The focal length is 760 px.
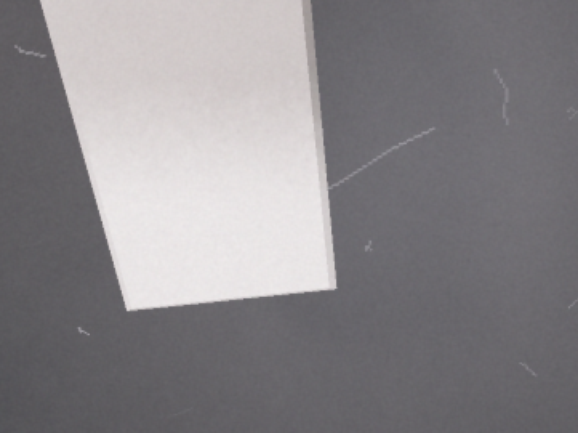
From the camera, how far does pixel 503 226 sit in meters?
0.22

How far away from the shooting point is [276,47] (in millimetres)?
126

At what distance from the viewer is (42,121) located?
7.74 inches

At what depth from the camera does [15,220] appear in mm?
210

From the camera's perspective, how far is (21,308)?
0.738 ft

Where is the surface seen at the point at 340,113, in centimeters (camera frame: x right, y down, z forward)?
(1.3, -2.6, 19.8)

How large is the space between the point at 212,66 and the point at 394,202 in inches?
3.79

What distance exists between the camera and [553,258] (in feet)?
0.73

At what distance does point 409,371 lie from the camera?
241 millimetres

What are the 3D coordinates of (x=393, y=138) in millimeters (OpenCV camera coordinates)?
(27, -20, 202)

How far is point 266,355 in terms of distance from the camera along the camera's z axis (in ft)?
0.78
